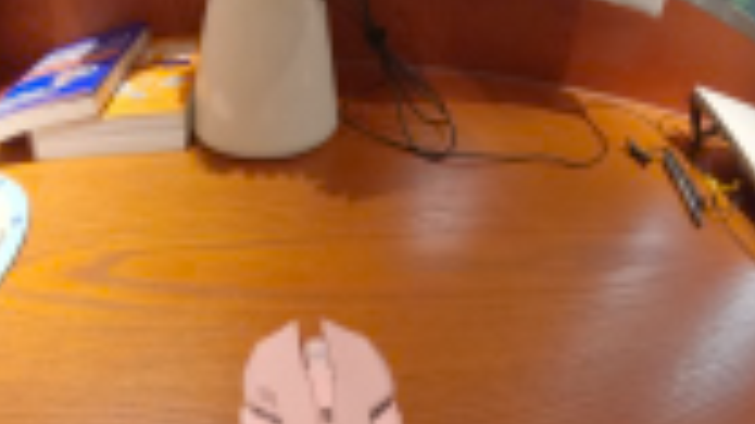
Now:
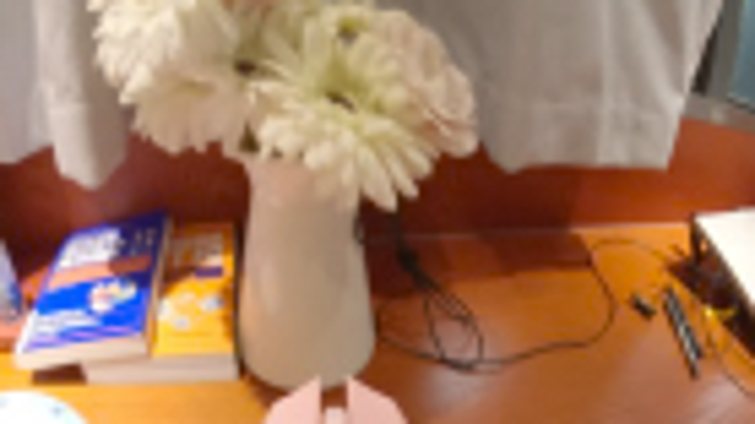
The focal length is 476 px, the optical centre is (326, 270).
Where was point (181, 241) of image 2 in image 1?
[155, 47]
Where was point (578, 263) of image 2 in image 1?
[570, 111]
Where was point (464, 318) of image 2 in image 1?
[440, 122]
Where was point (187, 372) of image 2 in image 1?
[135, 140]
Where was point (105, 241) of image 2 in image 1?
[81, 48]
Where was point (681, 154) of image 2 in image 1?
[680, 35]
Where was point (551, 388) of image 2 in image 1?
[533, 192]
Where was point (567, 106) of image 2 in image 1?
out of view
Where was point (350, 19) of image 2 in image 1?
out of view
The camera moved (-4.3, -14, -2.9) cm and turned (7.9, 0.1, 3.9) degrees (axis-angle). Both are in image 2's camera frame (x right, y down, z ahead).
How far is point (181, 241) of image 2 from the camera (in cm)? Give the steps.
Match in image 1: (155, 47)
Lens distortion: too large to triangulate
Depth ≈ 53.2 cm
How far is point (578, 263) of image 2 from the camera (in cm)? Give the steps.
Match in image 1: (570, 111)
Lens distortion: too large to triangulate
Depth ≈ 57.9 cm
